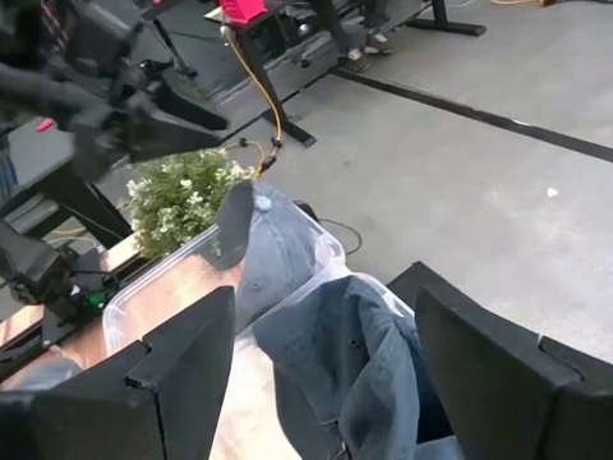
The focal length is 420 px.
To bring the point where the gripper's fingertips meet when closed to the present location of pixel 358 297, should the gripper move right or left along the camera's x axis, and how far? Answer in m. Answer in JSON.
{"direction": "right", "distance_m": 0.028}

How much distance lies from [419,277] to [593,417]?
37.37 inches

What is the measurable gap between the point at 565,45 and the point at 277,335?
2728mm

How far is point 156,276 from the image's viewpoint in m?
0.501

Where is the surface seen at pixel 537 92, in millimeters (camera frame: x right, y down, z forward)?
(1170, -699, 2135)

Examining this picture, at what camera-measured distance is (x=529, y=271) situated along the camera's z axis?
1445 mm

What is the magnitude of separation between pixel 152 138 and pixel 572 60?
8.350 ft

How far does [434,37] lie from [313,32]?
107.4 cm

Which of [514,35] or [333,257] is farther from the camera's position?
[514,35]

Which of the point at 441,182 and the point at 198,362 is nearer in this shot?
the point at 198,362

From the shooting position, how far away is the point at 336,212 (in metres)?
2.066

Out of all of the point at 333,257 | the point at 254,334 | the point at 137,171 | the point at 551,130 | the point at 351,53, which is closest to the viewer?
the point at 254,334

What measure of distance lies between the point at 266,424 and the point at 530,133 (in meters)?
1.942

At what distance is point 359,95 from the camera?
9.408 ft

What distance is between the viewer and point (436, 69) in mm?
2709

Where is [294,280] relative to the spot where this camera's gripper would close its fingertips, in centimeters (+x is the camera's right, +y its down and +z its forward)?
(-1.8, 2.7, 27.0)

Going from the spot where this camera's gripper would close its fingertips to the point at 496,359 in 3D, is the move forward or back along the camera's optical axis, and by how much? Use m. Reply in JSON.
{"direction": "back", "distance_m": 0.036}

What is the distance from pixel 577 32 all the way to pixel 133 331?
2.863 m

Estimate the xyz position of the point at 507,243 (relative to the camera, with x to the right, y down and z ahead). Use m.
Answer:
(0.747, 0.050, 1.564)

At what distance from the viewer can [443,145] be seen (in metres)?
2.123

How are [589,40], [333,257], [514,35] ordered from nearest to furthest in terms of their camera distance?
[333,257]
[589,40]
[514,35]

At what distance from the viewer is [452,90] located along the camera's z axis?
8.077 ft

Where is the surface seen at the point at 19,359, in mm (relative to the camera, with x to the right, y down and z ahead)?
(-502, 227, 702)

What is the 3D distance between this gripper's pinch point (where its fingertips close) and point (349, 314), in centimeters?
18.6

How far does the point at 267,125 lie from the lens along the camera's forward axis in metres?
3.059

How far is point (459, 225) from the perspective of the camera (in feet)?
5.623
